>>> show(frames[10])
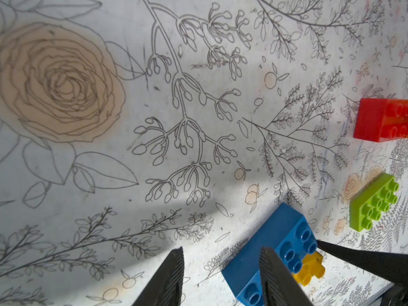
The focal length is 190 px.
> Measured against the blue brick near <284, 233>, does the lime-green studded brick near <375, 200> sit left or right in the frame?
Right
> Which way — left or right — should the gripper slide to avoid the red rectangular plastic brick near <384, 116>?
Left
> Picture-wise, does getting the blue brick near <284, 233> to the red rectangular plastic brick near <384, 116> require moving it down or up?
Up
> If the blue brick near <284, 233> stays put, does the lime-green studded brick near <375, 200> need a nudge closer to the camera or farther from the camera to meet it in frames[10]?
Closer
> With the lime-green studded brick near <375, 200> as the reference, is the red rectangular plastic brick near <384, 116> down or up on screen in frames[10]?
Up
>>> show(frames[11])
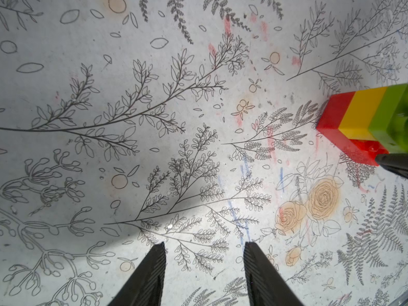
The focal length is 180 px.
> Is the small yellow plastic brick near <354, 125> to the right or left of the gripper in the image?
Right
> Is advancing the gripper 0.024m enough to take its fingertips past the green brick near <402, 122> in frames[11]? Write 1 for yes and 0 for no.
0
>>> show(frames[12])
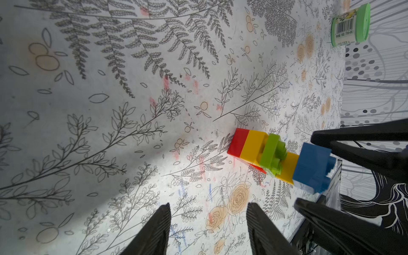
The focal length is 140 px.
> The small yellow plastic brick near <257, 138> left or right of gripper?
Right
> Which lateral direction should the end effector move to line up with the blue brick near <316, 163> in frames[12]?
Right
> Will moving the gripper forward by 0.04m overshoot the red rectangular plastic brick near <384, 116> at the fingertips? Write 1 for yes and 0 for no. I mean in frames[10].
0
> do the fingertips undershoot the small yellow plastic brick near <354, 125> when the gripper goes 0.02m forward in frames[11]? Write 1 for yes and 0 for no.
1
